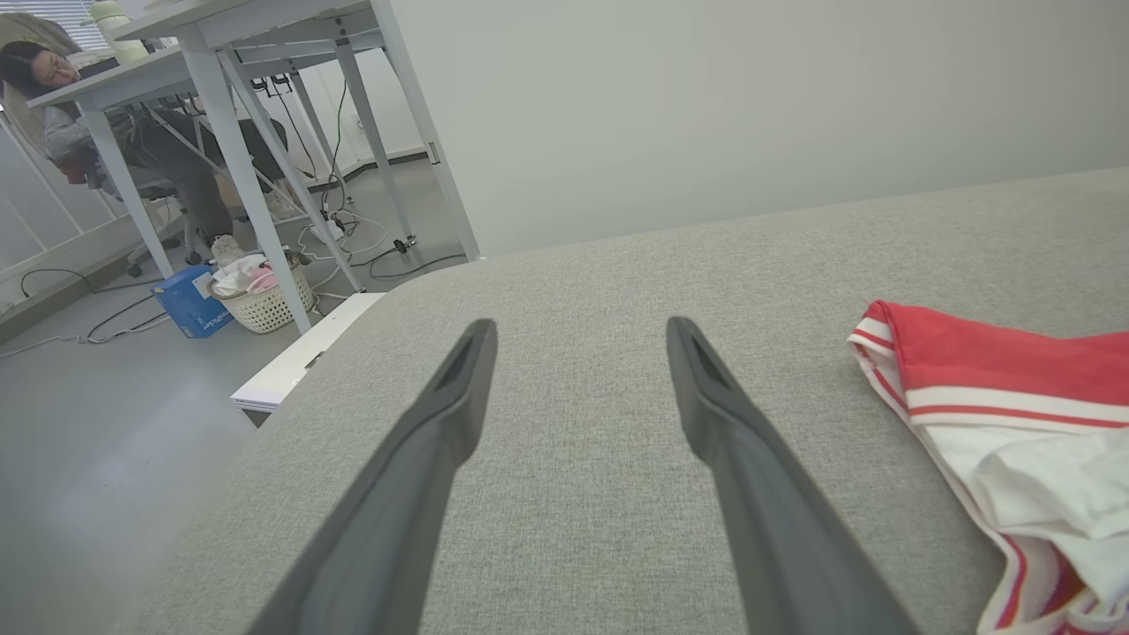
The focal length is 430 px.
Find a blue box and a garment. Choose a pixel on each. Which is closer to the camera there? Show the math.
Blue box: at (198, 311), depth ≈ 140.9 cm
Garment: at (1009, 398), depth ≈ 18.6 cm
Depths: 18.6 < 140.9
Closer to the camera: garment
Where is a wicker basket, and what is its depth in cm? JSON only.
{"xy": [260, 311], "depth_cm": 129.4}
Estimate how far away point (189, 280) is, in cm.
137.3
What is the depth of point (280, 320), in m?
1.338
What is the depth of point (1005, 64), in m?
0.509
